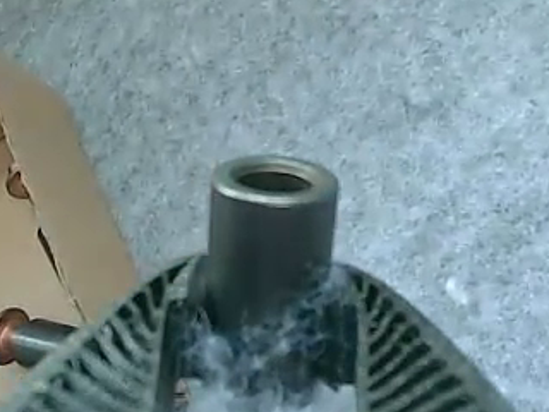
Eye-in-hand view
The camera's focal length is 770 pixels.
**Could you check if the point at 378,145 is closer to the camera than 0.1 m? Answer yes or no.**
No

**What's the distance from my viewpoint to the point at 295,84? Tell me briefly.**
Estimated at 0.282 m.

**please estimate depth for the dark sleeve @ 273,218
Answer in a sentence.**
It's roughly 0.108 m from the lens.

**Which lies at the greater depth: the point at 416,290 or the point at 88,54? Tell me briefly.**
The point at 88,54, by depth.

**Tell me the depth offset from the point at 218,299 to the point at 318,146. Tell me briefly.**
Looks like 0.156 m.

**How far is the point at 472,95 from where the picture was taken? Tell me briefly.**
Depth: 0.250 m.

